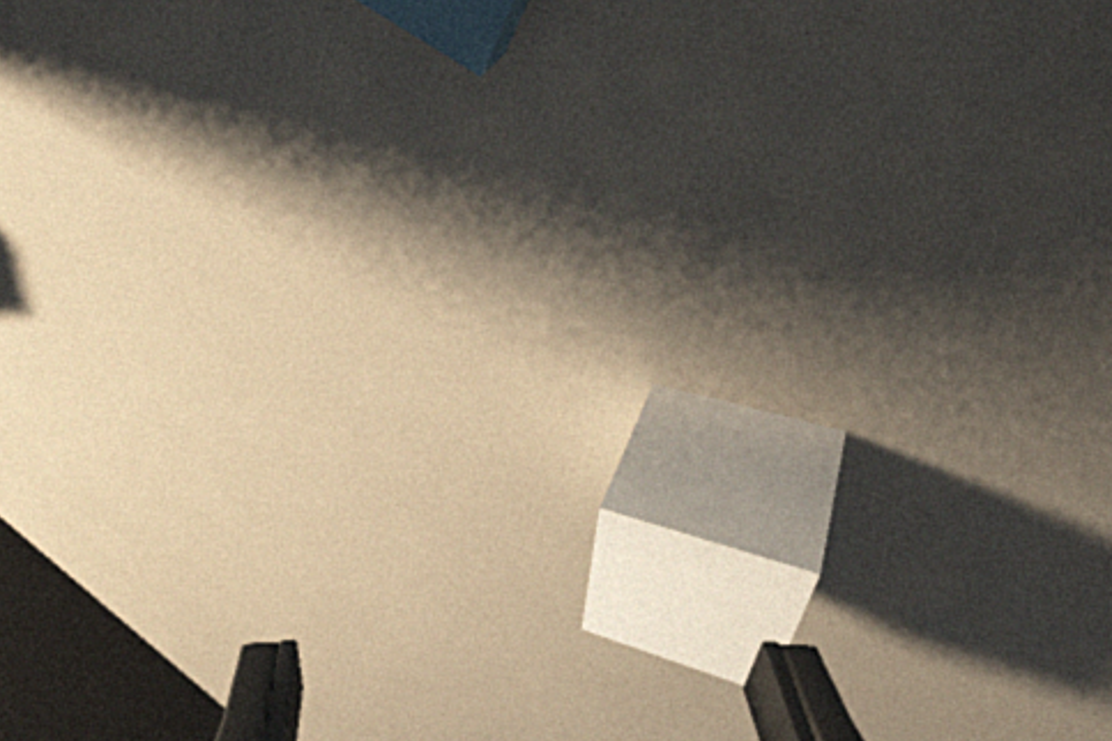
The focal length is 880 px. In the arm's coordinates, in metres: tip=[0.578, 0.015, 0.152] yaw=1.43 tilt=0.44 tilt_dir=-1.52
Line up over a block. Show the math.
Block: at (712, 530)
Going straight down, the gripper lands at: (646, 387)
Gap right in the picture ≈ 0.016 m
Gap up in the picture ≈ 0.002 m
Picture right, in the arm's axes = (cos(yaw), sin(yaw)) = (cos(1.43), sin(1.43)) = (0.140, 0.990)
Picture up, in the arm's axes = (-sin(yaw), cos(yaw)) = (-0.990, 0.140)
Move = gap right * picture right + gap up * picture up = 0.016 * (0.140, 0.990) + 0.002 * (-0.990, 0.140) = (0.000, 0.016) m
Target = tip + move = (0.578, 0.015) + (0.000, 0.016) = (0.578, 0.031) m
Length of the move = sqrt(0.000^2 + 0.016^2) = 0.016 m
Lined up before moving (within 0.02 m)? 0.016 < 0.02, so yes
